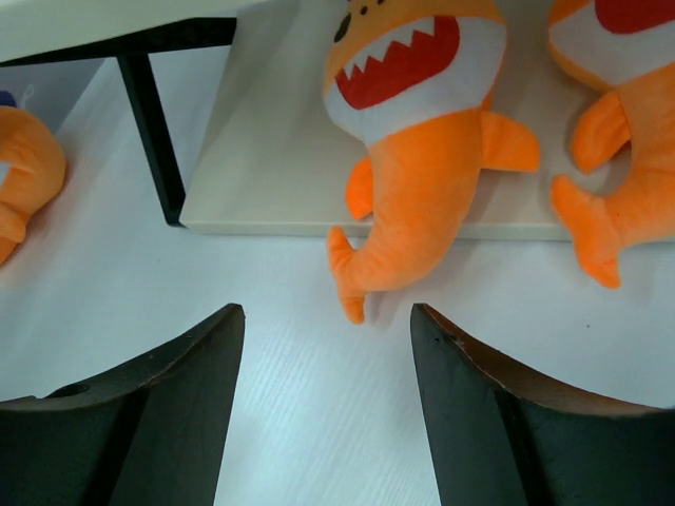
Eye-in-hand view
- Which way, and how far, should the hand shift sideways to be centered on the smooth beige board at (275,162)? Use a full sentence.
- The lateral offset of the smooth beige board at (275,162) from the gripper fingertips is 4.8 cm to the left.
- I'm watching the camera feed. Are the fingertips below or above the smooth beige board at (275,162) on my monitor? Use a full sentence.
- The fingertips appear below the smooth beige board at (275,162) in the image.
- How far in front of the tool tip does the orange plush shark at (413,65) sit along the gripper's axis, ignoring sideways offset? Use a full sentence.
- The remaining forward travel before the fingers are even with the orange plush shark at (413,65) is 14.7 cm.
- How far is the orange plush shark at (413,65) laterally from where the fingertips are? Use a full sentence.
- In the left-right direction, the orange plush shark at (413,65) is displaced from the claw by 4.7 cm to the right.
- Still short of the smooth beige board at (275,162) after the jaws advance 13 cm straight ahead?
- Yep
